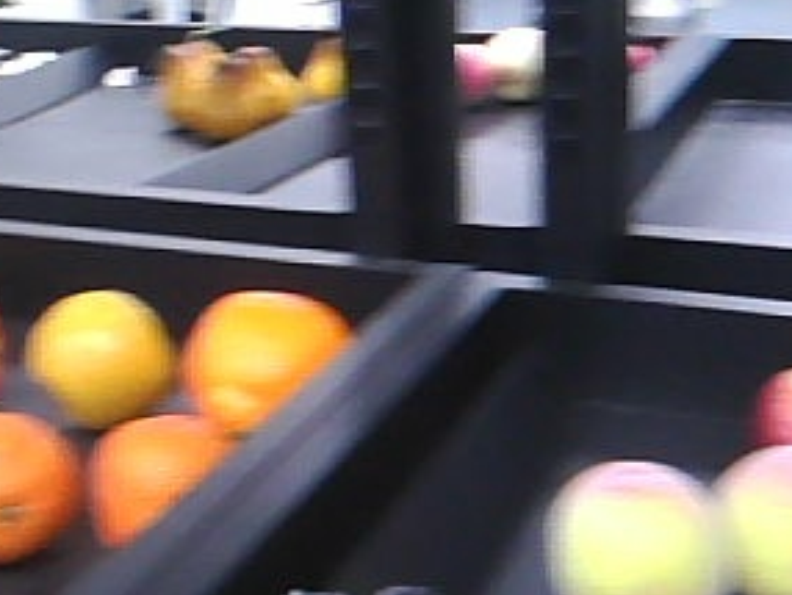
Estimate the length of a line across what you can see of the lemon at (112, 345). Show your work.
True size ≈ 7.6 cm
Endpoints: (58, 400), (150, 308)
Size in pixels = √((150 - 58)² + (400 - 308)²) = 130 px
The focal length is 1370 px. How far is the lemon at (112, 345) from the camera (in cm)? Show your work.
Distance = focal length × true size / size in pixels = 1370 × 7.6 / 130 = 80.1 cm
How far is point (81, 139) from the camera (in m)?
1.533
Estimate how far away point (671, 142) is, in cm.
129.5
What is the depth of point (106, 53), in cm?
185.1
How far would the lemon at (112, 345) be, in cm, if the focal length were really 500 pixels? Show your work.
Distance = focal length × true size / size in pixels = 500 × 7.6 / 130 = 29.2 cm
